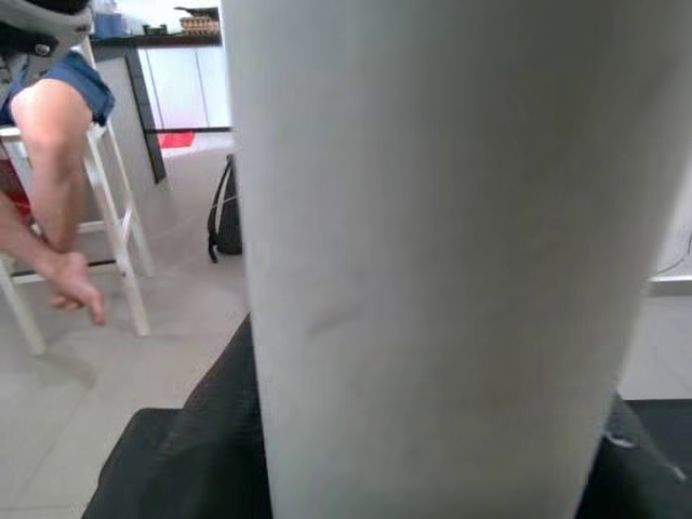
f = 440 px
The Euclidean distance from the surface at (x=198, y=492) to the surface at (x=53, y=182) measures 108.0 cm.
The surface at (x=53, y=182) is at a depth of 93.2 cm.
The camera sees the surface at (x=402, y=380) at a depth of 5.4 cm.
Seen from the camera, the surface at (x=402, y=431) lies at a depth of 5.7 cm.
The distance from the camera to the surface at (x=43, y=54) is 21.2 cm.
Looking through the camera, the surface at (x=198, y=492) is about 5.8 cm away.
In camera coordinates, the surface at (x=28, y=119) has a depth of 91.6 cm.
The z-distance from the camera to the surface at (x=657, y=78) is 4.1 cm.
